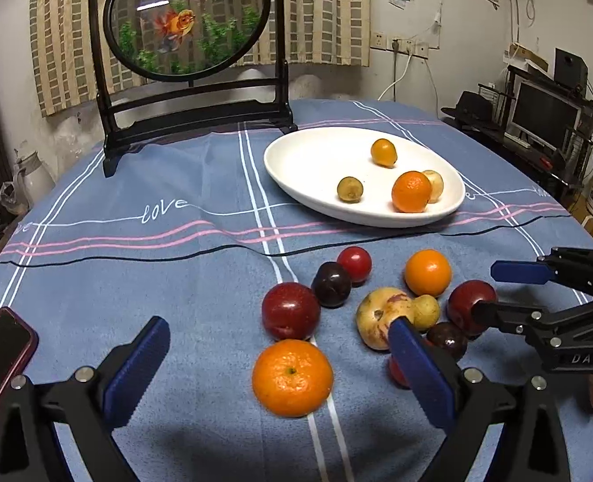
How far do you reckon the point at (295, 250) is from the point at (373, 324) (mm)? 104
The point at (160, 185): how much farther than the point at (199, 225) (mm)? 77
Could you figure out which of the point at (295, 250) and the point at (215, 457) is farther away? point at (295, 250)
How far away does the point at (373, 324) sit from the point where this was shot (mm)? 160
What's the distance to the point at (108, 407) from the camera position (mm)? 52
